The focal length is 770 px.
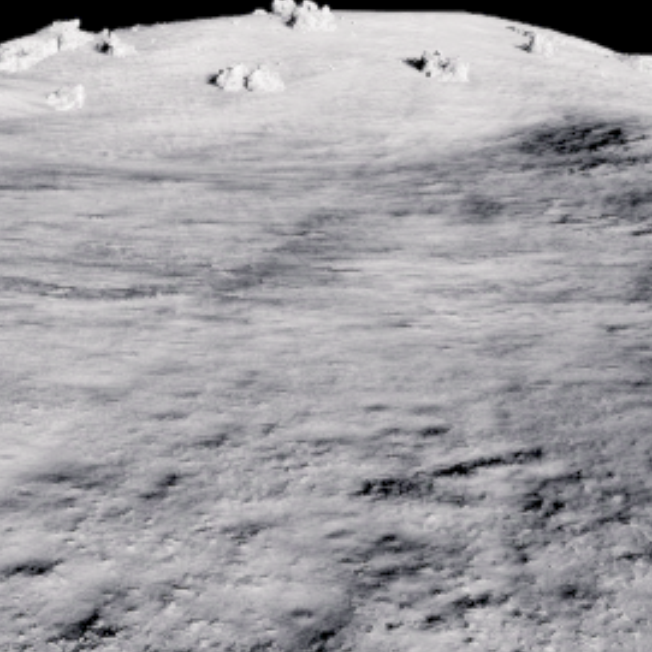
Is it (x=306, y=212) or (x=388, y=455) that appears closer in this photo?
(x=388, y=455)

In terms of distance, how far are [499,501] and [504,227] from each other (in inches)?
837

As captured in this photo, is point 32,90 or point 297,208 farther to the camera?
point 32,90

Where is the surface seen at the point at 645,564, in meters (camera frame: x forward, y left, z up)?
(9.33, -3.29, -2.46)

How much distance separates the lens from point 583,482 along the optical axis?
1112 cm

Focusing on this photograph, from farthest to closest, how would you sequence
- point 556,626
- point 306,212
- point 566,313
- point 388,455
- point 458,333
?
point 306,212, point 566,313, point 458,333, point 388,455, point 556,626

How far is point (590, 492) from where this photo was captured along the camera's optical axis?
10862mm

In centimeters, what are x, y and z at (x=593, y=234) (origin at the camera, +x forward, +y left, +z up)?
(2936, -924, 346)

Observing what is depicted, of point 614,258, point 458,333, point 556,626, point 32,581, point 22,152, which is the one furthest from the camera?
point 22,152

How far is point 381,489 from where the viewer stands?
34.0 ft

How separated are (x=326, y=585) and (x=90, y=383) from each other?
5890mm

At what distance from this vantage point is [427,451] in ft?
38.1

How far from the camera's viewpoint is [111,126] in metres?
62.8

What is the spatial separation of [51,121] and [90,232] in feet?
143

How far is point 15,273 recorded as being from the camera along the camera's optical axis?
17.6 metres

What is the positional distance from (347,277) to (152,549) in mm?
13572

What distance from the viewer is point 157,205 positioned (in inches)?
1160

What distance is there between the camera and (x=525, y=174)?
47.3 metres

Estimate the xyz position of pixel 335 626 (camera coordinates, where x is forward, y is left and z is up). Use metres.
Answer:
(7.70, -0.02, -2.76)

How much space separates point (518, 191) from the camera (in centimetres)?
4035

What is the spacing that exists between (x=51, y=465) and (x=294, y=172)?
4122 cm

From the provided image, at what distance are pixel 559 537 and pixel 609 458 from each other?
255 centimetres

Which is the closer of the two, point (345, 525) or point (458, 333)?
point (345, 525)
